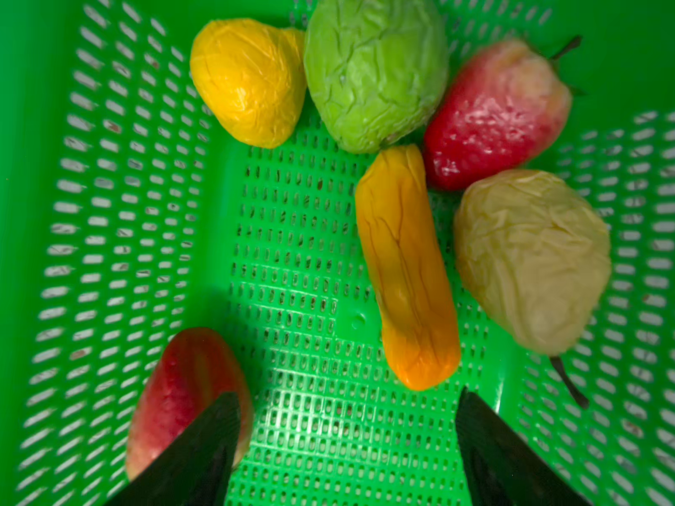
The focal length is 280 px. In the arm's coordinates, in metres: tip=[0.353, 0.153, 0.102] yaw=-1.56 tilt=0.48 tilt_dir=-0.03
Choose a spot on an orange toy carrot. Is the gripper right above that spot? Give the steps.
Orange toy carrot: pixel (406, 262)
Where the gripper would land: (343, 333)
Offset right in the picture ≈ 0.030 m
Offset up in the picture ≈ 0.044 m
Picture right, in the arm's axes = (cos(yaw), sin(yaw)) = (cos(-1.56), sin(-1.56)) = (0.011, -1.000)
Picture up, in the arm's axes = (-sin(yaw), cos(yaw)) = (1.000, 0.011)
Move = offset right × picture right + offset up × picture up = 0.030 × (0.011, -1.000) + 0.044 × (1.000, 0.011) = (0.044, -0.030) m
Target = tip + move = (0.353, 0.153) + (0.044, -0.030) = (0.397, 0.123) m
Distance to move = √(0.044² + (-0.030)²) = 0.053 m
Lined up (within 0.02 m)? 0.053 ≥ 0.02, so no
